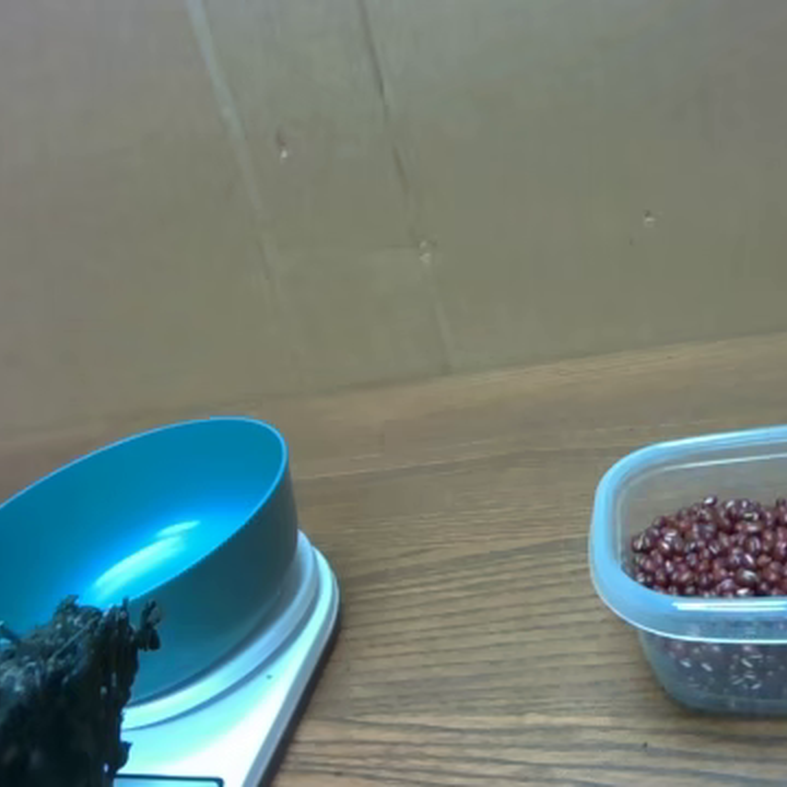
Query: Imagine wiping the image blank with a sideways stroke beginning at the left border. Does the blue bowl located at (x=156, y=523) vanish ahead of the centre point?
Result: yes
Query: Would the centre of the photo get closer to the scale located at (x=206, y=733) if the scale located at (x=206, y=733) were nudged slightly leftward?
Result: no
